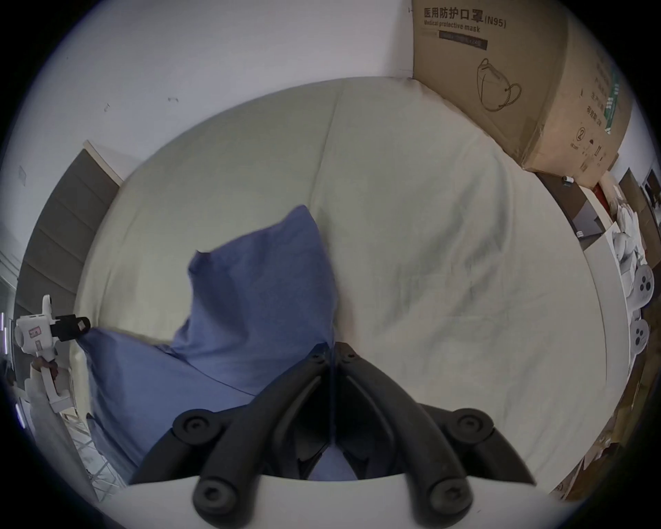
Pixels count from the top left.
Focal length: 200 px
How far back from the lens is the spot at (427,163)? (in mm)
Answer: Roughly 231 millimetres.
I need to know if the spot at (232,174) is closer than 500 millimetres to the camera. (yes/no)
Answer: Yes.
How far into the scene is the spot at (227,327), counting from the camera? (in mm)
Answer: Roughly 170 millimetres.
